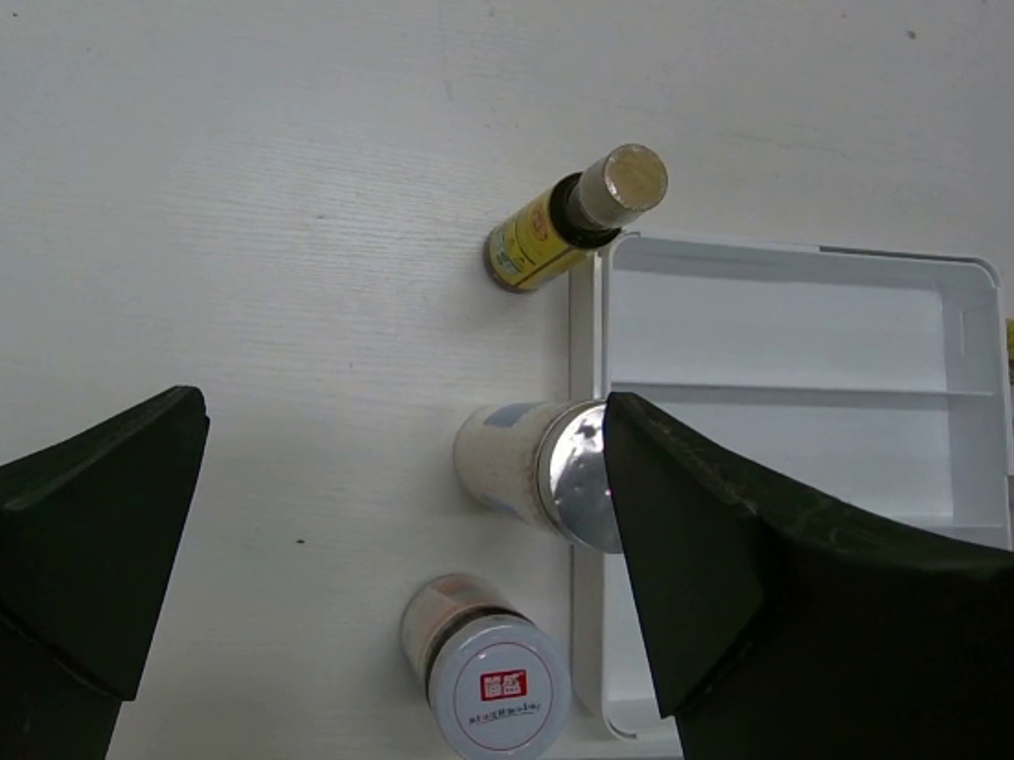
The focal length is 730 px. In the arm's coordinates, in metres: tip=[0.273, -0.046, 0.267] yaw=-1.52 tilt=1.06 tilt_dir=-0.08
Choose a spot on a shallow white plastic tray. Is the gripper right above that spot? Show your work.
Shallow white plastic tray: at (838, 365)
Where the gripper would land: (314, 428)
Error right in the image ~ 0.328 m
Error up in the image ~ 0.041 m
Image right, in the arm's axes = (cos(yaw), sin(yaw)) = (cos(-1.52), sin(-1.52)) = (0.051, -0.999)
Image up, in the arm's axes = (-sin(yaw), cos(yaw)) = (0.999, 0.051)
Move = error right * image right + error up * image up = 0.328 * (0.051, -0.999) + 0.041 * (0.999, 0.051) = (0.058, -0.326) m
New position = tip + move = (0.273, -0.046) + (0.058, -0.326) = (0.331, -0.372) m
Length of the move = sqrt(0.058**2 + (-0.326)**2) = 0.331 m
Lined up (within 0.02 m)? 0.331 >= 0.02, so no
